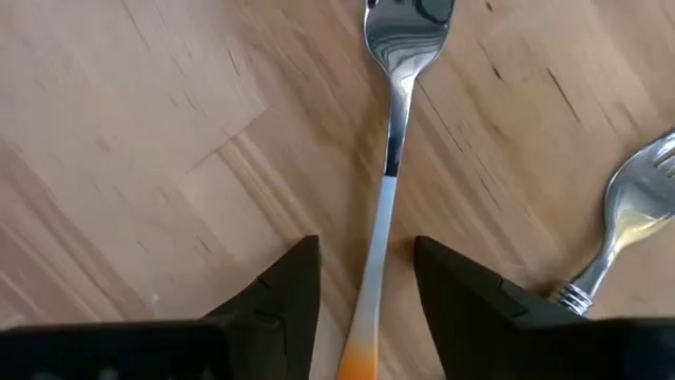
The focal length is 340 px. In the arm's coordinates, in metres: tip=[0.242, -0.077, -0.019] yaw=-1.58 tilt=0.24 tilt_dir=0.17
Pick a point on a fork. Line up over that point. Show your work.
Fork: at (640, 188)
Spot straight below the gripper: (376, 247)
Gap right in the picture ~ 0.077 m
Gap up in the picture ~ 0.021 m
Picture right, in the arm's axes = (cos(yaw), sin(yaw)) = (cos(-1.58), sin(-1.58)) = (-0.009, -1.000)
Picture up, in the arm's axes = (-sin(yaw), cos(yaw)) = (1.000, -0.009)
Move = gap right * picture right + gap up * picture up = 0.077 * (-0.009, -1.000) + 0.021 * (1.000, -0.009) = (0.020, -0.077) m
New position = tip + move = (0.242, -0.077) + (0.020, -0.077) = (0.262, -0.154) m
Length of the move = sqrt(0.020**2 + (-0.077)**2) = 0.080 m
Lined up already (within 0.02 m)? 0.080 >= 0.02, so no
